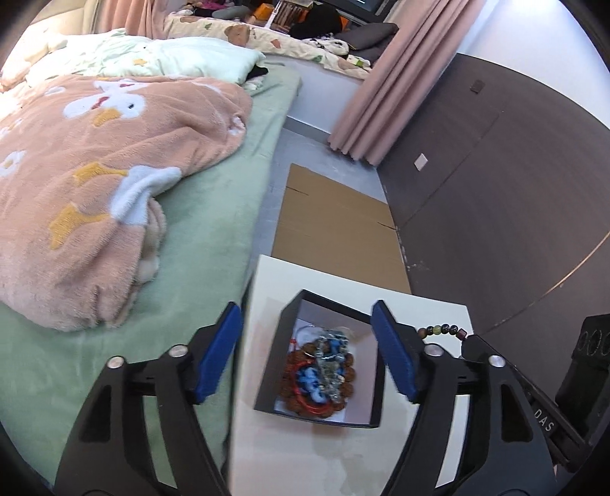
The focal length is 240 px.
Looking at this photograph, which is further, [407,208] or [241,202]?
[407,208]

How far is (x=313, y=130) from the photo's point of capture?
62.32 inches

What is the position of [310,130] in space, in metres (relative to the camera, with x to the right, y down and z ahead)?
(0.037, -0.836, 1.584)

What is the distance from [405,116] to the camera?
4.321 feet

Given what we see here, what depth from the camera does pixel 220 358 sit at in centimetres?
8.1

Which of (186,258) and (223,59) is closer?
(186,258)

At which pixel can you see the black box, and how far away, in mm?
[320,363], 205 mm

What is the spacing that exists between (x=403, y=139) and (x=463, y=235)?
957 millimetres

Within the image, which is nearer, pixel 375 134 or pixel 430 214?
pixel 430 214

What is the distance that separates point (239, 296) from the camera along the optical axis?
0.259m

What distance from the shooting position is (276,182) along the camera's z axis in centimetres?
114.3

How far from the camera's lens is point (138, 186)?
0.196 meters

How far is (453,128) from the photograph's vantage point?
3.290ft

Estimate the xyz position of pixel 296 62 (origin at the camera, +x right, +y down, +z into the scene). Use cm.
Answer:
(-5.7, -119.3, 119.5)

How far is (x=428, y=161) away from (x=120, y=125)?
1.401 metres

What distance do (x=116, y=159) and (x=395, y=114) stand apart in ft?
5.341

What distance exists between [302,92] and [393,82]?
61.4 cm

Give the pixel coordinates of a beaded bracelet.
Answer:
[442,330]

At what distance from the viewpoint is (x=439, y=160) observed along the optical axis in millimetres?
1090
